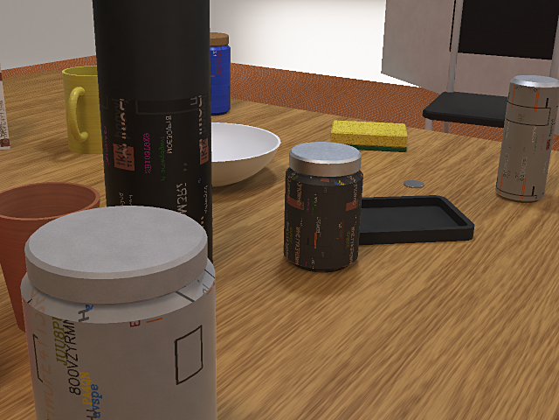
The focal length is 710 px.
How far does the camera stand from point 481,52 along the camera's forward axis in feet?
9.118

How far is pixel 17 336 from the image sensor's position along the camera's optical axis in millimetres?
508

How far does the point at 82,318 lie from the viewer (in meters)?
0.289

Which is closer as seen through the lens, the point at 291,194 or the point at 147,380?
the point at 147,380

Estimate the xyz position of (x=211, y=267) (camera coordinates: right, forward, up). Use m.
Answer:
(-0.032, 0.335, -0.027)

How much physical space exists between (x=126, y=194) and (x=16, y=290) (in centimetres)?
11.1

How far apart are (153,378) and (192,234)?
0.066 metres

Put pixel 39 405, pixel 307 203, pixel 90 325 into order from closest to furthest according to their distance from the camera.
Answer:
pixel 90 325, pixel 39 405, pixel 307 203

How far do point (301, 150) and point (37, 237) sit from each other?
32.3 centimetres

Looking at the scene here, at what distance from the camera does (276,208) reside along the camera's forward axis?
0.760 m

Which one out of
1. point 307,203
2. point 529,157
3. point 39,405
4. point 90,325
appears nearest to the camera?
point 90,325

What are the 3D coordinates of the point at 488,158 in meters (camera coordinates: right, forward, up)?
(0.280, 0.953, 0.068)

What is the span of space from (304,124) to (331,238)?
1.740ft

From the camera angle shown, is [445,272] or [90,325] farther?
[445,272]

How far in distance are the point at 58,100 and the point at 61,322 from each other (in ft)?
3.324

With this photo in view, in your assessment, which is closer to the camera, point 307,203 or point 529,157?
point 307,203

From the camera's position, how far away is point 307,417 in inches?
16.89

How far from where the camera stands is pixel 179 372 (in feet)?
1.018

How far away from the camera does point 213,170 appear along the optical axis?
30.28 inches

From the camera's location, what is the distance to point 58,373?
302 millimetres

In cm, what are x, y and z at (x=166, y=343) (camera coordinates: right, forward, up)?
(-4.8, 30.1, -5.6)

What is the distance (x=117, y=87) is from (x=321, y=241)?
20.8 cm

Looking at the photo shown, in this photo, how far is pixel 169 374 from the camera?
30.7 centimetres
